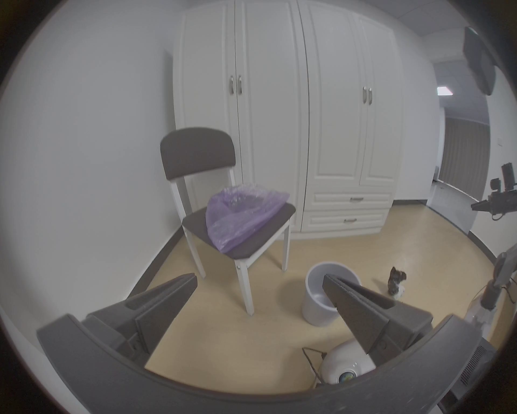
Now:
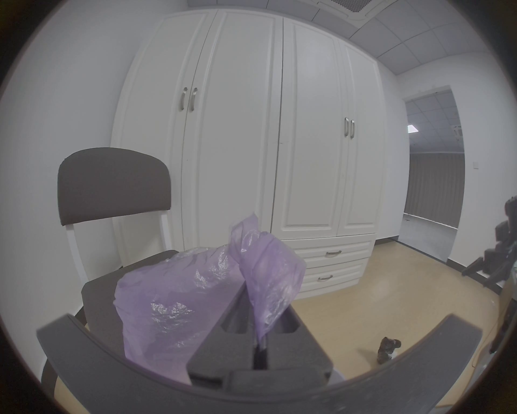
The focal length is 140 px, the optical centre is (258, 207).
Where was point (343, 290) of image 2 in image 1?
[365, 235]
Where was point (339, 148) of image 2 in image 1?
[358, 113]
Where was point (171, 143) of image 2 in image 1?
[229, 119]
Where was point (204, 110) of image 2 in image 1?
[250, 92]
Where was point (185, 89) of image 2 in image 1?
[231, 77]
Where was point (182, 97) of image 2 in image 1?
[231, 83]
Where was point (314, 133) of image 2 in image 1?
[337, 102]
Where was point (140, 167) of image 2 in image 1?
[215, 139]
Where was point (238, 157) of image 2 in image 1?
[280, 125]
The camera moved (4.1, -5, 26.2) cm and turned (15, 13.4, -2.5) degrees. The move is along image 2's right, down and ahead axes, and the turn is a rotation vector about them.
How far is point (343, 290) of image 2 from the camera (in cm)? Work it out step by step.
Same point in image 1: (365, 235)
Lens distortion: too large to triangulate
Depth by eye ~ 83.9 cm
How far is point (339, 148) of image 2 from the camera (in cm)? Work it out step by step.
Same point in image 1: (358, 113)
Lens distortion: too large to triangulate
Depth by eye ~ 62.3 cm
